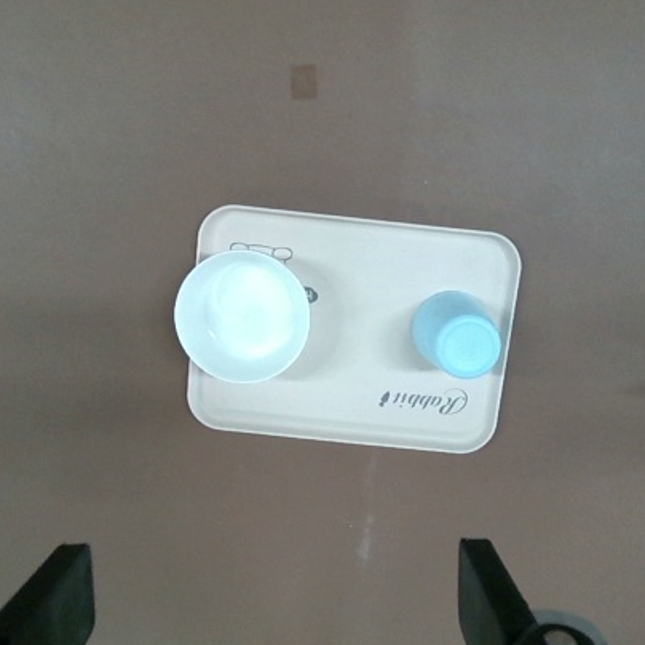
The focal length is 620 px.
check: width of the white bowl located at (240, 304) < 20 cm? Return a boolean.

true

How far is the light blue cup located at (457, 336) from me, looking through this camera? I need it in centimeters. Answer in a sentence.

Measured from the camera, the light blue cup located at (457, 336) is 50.9 cm away.

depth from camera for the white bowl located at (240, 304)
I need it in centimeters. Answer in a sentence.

In this image, the depth of the white bowl located at (240, 304) is roughly 57.8 cm.

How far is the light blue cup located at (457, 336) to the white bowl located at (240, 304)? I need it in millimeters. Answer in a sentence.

Taking depth into account, the light blue cup located at (457, 336) and the white bowl located at (240, 304) are 201 mm apart.

